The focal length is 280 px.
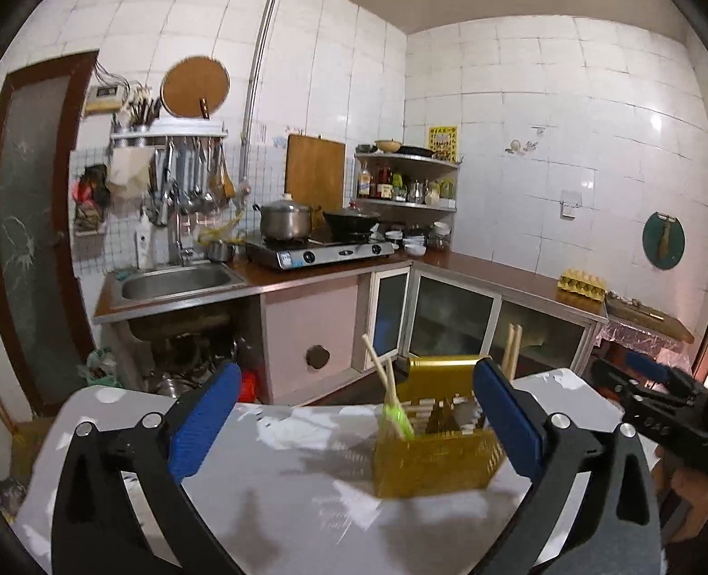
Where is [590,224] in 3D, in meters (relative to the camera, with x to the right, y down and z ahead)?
(1.430, -0.374, 1.222)

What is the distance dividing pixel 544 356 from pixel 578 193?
1.02 m

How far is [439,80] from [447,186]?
3.041ft

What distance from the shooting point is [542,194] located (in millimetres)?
1427

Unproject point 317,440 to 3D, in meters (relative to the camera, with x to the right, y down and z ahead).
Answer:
(-0.052, 0.216, 0.355)

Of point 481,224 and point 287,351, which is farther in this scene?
point 481,224

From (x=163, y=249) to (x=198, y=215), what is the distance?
241mm

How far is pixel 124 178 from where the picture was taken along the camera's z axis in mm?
798

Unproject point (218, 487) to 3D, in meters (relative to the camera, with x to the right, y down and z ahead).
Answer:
(-0.166, 0.245, 0.251)

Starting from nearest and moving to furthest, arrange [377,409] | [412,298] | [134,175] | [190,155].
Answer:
[377,409] → [134,175] → [190,155] → [412,298]

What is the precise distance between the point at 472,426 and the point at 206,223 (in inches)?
54.38

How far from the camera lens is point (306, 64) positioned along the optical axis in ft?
4.39

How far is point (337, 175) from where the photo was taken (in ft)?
5.73

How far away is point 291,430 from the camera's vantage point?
1.198 ft

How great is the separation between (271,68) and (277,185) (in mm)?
736

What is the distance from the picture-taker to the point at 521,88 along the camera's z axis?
1.30 metres

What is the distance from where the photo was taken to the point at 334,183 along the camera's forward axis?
68.68 inches

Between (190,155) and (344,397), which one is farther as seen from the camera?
(344,397)

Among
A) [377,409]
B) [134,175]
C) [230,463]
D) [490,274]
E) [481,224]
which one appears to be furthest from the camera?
[481,224]

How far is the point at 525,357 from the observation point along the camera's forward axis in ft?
3.98

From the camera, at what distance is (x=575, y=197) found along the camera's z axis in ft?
4.14

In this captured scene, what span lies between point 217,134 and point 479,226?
1.72 metres

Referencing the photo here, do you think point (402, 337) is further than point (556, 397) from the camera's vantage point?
Yes
